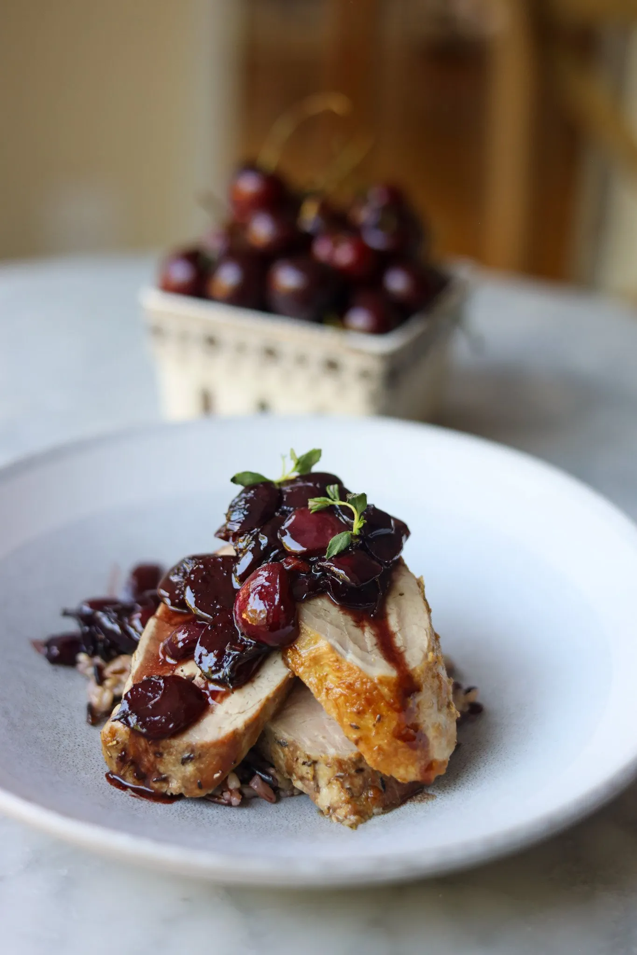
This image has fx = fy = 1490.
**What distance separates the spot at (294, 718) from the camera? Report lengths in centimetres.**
Approximately 42.7 cm.

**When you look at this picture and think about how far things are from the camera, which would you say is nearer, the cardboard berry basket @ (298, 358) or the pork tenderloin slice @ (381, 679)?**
The pork tenderloin slice sits closer.

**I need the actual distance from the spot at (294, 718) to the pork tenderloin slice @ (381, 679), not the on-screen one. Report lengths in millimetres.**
About 35 mm.

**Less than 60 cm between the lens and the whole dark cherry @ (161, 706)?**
yes

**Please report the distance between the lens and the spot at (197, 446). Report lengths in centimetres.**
It's roughly 55.7 cm from the lens.

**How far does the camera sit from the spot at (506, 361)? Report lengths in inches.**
Somewhere near 30.1 in.

